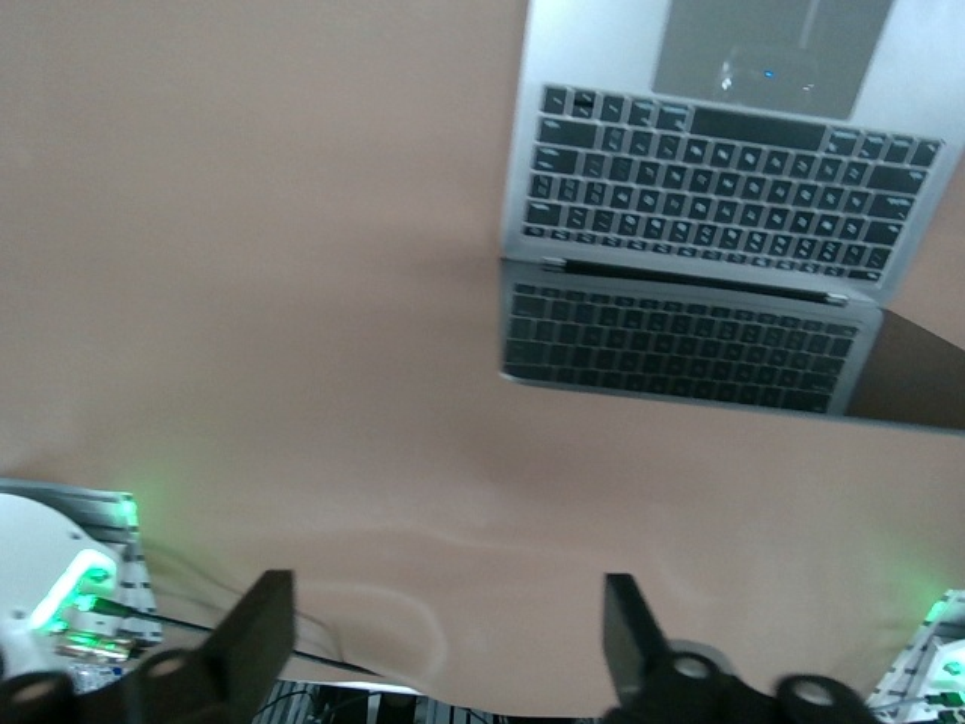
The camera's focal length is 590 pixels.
23 centimeters of clearance, enough for the keyboard at pixel (638,174)?
Yes
I'm curious how long the keyboard at pixel (638,174) is. I need it in centimeters.
27.3 centimeters
I'd like to know the distance between the laptop at pixel (732,166) and the keyboard at pixel (638,174). I need it in centimeters.
6.4 centimeters
